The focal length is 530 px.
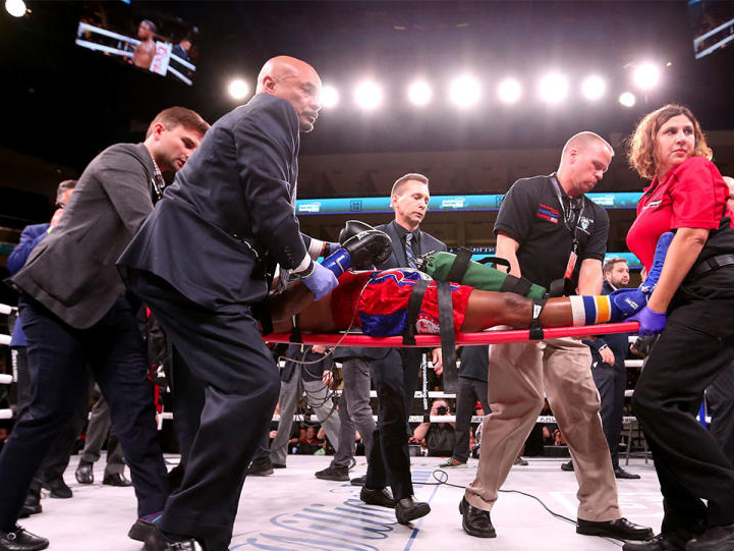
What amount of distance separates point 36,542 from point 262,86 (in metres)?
1.68

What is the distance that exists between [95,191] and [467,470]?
3.44 metres

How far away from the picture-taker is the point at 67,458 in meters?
2.90

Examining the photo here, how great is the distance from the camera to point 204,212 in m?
1.54

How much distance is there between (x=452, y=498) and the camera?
9.03 feet

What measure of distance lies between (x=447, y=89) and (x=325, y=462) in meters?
6.34

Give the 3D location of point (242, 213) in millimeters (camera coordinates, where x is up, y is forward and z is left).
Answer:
(177, 1547, 350)

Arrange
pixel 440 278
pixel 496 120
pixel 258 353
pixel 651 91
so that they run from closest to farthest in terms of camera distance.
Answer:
pixel 258 353, pixel 440 278, pixel 651 91, pixel 496 120

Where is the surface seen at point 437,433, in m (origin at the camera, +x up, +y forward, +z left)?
(-1.80, 6.04, -0.81)

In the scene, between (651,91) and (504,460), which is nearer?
(504,460)

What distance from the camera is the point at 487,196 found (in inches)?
401

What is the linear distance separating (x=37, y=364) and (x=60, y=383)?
106 millimetres

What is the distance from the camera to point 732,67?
8898mm

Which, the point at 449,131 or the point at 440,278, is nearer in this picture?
the point at 440,278

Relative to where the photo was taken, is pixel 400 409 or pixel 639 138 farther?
pixel 400 409

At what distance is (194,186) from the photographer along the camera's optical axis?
5.16 feet

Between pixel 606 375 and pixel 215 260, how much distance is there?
11.4 feet

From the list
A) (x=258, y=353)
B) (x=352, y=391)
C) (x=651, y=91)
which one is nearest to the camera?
(x=258, y=353)

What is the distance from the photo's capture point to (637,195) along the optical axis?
1000cm

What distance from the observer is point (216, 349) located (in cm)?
145

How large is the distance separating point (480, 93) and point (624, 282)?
16.8 ft

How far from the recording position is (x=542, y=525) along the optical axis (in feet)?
6.84

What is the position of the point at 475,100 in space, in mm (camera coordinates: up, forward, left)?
(2920, 8767, -1823)
